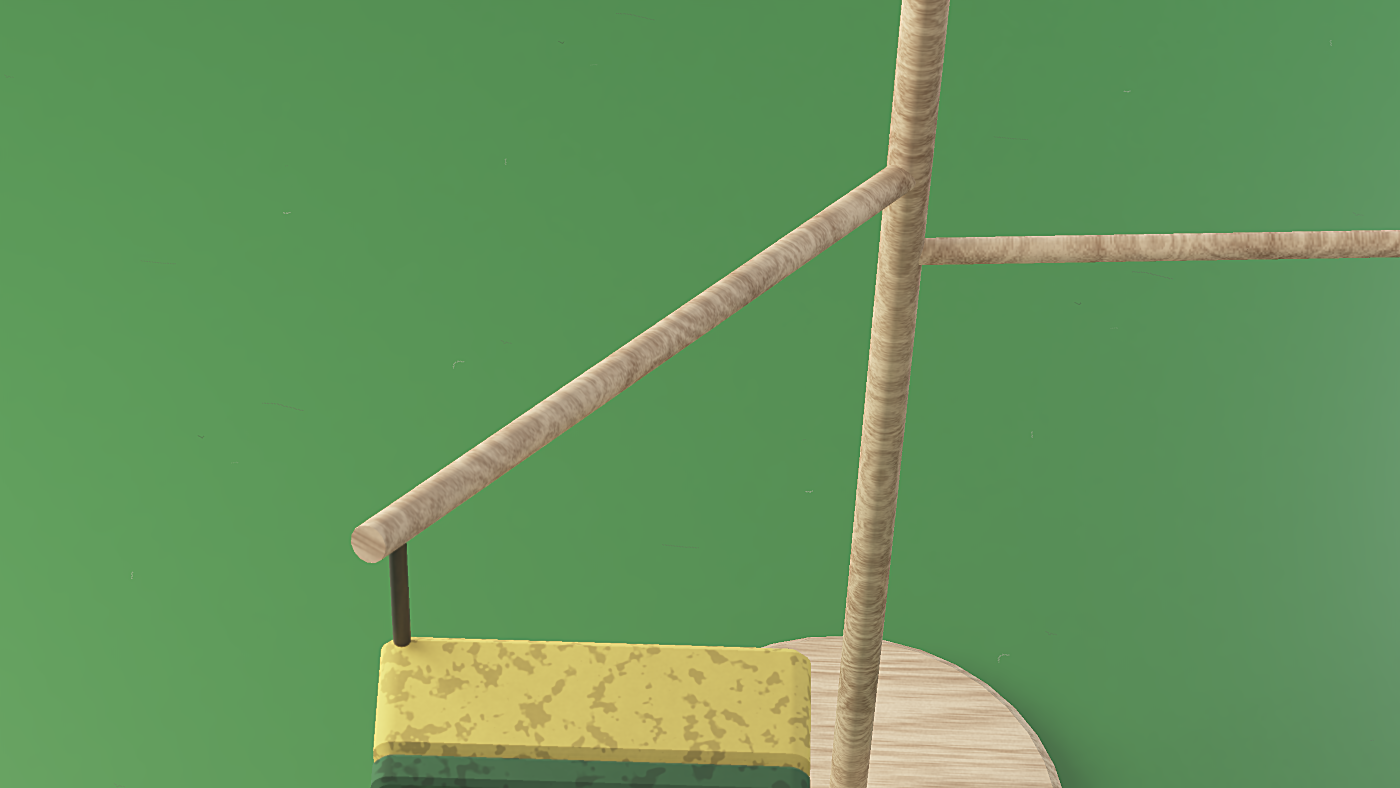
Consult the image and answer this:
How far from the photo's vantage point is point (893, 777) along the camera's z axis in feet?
3.57

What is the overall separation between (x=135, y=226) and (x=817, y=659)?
240 millimetres

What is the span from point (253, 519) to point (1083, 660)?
0.22 metres

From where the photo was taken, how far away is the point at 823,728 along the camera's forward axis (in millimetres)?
1096

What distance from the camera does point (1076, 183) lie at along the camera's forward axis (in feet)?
4.03

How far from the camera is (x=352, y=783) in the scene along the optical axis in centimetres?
109.9

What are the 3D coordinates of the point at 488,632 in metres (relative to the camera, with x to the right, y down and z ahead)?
(-0.055, 0.062, 1.129)

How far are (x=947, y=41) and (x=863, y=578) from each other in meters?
0.30

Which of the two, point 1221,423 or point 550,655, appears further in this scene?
point 1221,423

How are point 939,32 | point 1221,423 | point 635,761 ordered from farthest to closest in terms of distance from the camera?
point 1221,423 > point 939,32 > point 635,761

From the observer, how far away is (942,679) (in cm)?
110.7

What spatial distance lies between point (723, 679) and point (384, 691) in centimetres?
5.8

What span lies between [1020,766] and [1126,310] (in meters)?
0.16

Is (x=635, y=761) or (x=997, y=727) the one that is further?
(x=997, y=727)

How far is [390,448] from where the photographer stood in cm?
116.4

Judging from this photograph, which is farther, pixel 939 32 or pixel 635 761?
pixel 939 32

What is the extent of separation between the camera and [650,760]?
73.6cm

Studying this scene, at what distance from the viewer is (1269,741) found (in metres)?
1.11

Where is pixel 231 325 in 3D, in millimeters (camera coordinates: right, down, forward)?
(-128, -19, 1188)

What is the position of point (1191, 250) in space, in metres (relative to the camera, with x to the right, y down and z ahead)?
(0.102, -0.030, 0.900)

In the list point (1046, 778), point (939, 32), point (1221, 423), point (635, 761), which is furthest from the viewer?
point (1221, 423)

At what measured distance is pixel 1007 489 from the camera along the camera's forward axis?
1161 millimetres

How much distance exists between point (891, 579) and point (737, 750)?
408mm
